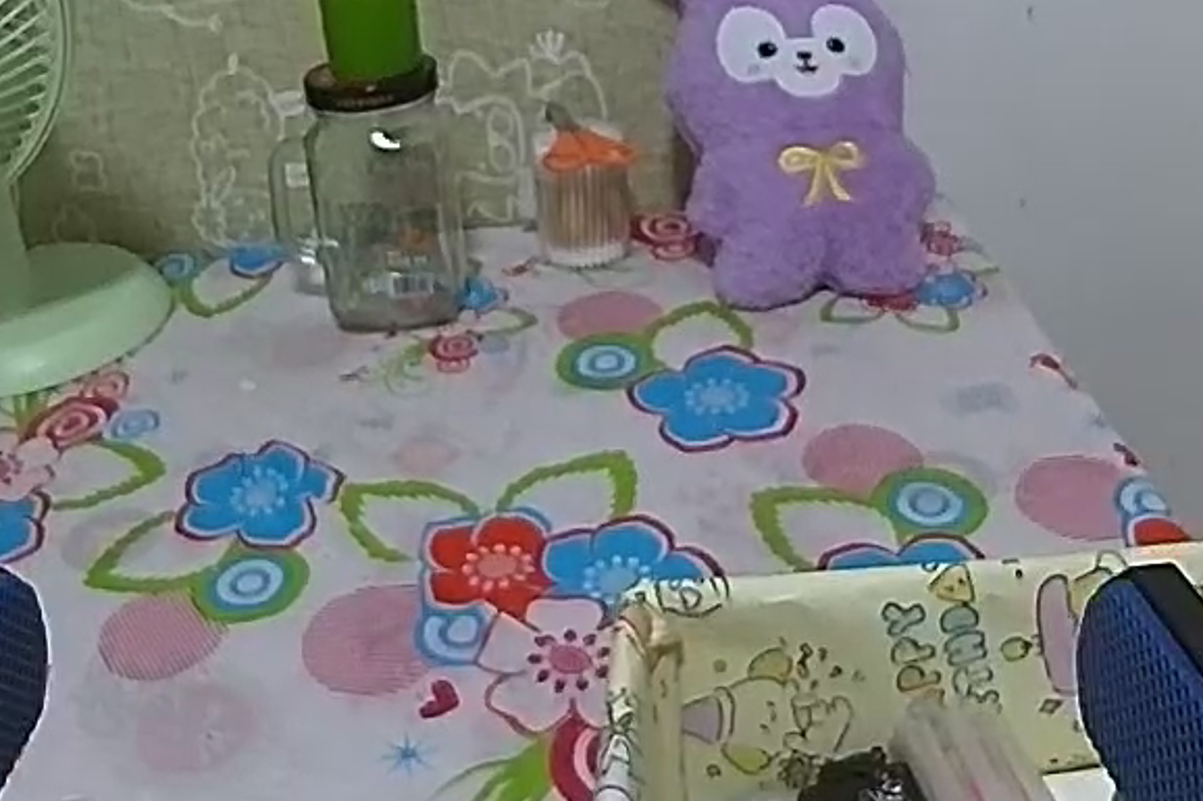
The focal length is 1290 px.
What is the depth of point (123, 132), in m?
0.803
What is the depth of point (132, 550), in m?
0.525
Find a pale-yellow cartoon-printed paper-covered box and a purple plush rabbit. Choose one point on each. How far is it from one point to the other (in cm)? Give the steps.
Pale-yellow cartoon-printed paper-covered box: at (735, 679), depth ≈ 33.7 cm
Purple plush rabbit: at (781, 88), depth ≈ 69.2 cm
Gap across the image ≈ 21.0 cm
Depth gap = 69.2 − 33.7 = 35.5 cm
Total distance = √(gap across the image² + depth gap²) = √(21.0² + 35.5²) = 41.2 cm
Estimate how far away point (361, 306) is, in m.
0.697
